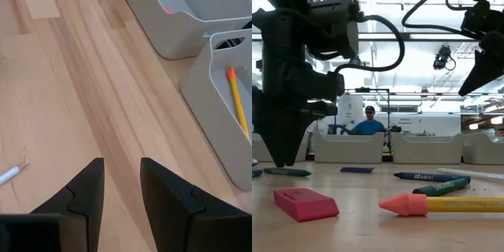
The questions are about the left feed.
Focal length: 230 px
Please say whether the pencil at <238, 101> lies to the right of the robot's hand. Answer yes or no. yes
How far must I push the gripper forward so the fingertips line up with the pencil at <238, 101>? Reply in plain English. Depth-wise, along the approach, the pencil at <238, 101> lies in front of the fingers by 23 centimetres.
